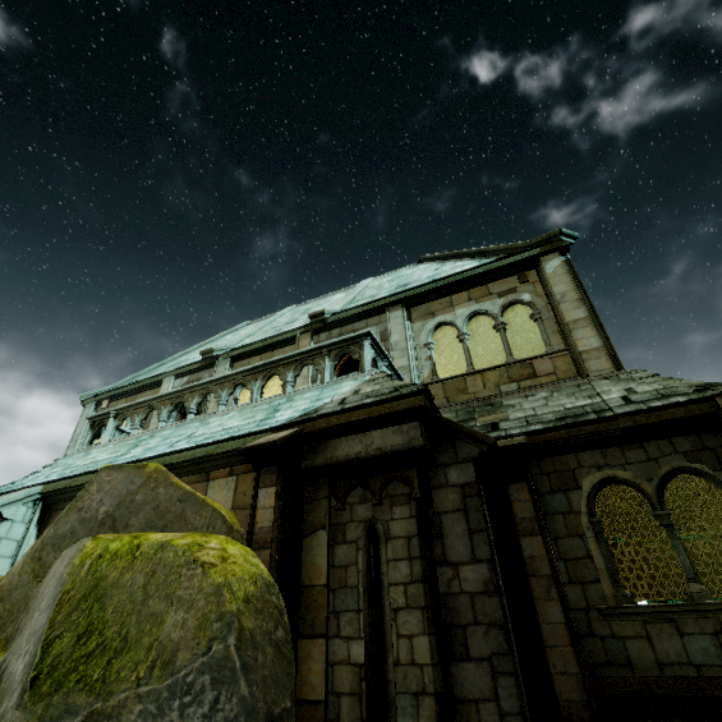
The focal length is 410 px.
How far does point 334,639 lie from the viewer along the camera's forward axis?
17.9 feet

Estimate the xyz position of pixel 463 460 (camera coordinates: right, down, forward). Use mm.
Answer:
(1554, 1523, 6366)

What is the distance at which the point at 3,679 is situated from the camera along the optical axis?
8.94ft

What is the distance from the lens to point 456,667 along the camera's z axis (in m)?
5.07

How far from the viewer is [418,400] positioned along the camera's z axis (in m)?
6.33

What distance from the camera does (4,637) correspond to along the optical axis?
3.88m

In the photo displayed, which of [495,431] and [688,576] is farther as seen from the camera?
[495,431]

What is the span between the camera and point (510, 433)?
25.5 feet

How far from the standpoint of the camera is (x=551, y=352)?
31.6 feet

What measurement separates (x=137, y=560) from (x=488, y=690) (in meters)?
4.24

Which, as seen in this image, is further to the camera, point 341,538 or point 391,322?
point 391,322

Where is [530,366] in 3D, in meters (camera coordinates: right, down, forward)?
(3.97, 0.11, 9.75)

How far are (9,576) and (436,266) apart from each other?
48.3 ft

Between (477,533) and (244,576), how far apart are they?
3.71 m

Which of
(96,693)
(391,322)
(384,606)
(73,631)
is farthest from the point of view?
(391,322)

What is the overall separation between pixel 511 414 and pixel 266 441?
5.14 metres

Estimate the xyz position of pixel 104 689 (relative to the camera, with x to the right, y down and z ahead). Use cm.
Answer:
(-150, 192, 238)

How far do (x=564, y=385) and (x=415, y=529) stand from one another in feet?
16.8

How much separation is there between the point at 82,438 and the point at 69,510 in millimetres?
13197

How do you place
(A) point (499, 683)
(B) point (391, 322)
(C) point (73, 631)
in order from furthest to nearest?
(B) point (391, 322)
(A) point (499, 683)
(C) point (73, 631)

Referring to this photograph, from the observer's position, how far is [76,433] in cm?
1596

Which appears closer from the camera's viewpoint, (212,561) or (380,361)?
(212,561)

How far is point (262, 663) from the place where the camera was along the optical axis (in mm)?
2622
